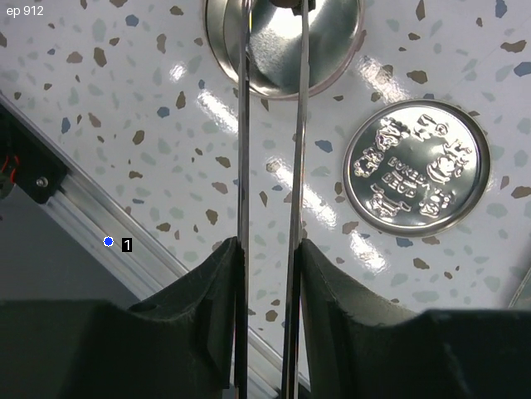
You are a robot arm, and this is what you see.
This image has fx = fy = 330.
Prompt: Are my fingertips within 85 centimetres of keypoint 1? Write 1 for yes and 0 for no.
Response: 1

